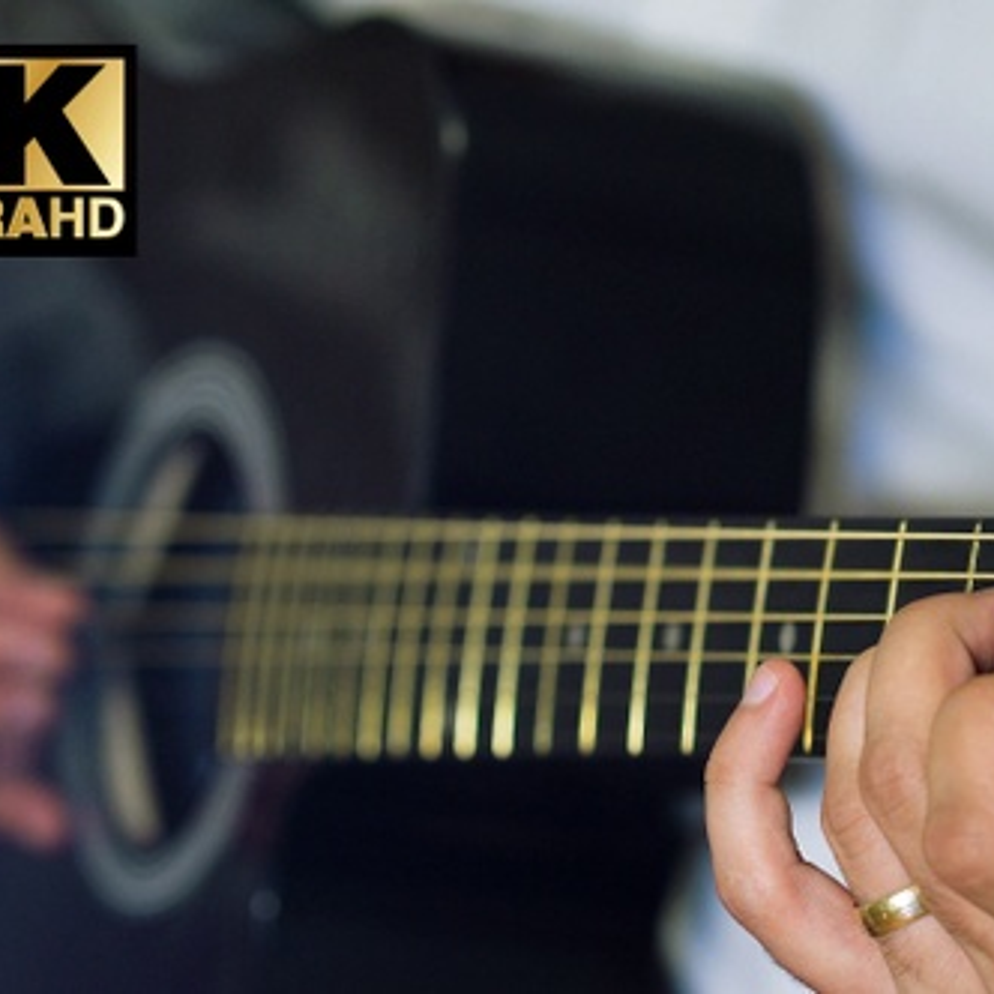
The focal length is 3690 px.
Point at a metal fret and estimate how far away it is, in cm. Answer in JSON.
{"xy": [513, 639], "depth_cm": 81.6}
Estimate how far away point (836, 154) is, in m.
0.889
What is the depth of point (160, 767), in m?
0.941
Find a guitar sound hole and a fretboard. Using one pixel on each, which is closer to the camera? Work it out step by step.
Guitar sound hole: at (178, 663), depth ≈ 93.2 cm
Fretboard: at (588, 627), depth ≈ 79.3 cm
Depths: 79.3 < 93.2
Closer: fretboard
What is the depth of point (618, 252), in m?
0.875
